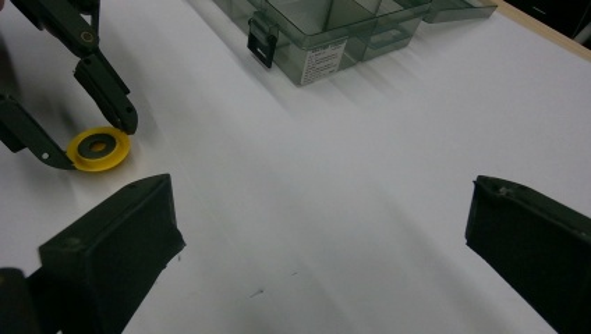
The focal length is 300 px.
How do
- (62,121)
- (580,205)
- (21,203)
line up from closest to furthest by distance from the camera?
(21,203) → (62,121) → (580,205)

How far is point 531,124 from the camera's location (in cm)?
23.5

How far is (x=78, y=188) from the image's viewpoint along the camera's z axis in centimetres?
15.3

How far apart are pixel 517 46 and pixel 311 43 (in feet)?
0.801

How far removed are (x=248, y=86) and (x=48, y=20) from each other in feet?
0.363

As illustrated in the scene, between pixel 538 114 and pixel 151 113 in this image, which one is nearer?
pixel 151 113

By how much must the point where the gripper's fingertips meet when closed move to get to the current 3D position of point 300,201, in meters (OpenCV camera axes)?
(-0.006, 0.010, 0.055)

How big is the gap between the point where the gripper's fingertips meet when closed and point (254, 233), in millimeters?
57

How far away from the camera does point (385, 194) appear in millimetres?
178

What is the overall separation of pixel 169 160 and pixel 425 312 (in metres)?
0.154

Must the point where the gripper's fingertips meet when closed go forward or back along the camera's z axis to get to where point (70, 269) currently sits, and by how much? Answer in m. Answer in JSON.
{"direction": "back", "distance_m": 0.057}

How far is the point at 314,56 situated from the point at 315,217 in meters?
0.106

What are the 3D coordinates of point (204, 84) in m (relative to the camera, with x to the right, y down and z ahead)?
(-0.062, -0.057, 0.208)

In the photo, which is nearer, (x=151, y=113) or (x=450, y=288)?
(x=450, y=288)

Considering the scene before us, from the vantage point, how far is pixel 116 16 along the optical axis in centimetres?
23.5

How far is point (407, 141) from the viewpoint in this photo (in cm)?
20.5

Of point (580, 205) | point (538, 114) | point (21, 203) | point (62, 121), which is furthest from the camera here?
point (538, 114)

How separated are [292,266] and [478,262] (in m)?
0.102

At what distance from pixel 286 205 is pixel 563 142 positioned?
0.730 feet

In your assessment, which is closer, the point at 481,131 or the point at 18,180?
the point at 18,180

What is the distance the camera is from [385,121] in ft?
0.699

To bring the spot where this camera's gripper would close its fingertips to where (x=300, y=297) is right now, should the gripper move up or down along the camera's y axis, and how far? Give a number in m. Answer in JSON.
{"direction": "down", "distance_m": 0.052}

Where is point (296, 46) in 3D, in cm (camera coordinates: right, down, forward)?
(0.1, -7.8, 19.6)

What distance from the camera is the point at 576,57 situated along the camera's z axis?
0.987 ft

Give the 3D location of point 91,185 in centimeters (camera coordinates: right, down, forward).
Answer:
(-10.5, 0.9, 15.5)

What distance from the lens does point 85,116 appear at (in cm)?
17.8

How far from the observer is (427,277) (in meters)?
0.154
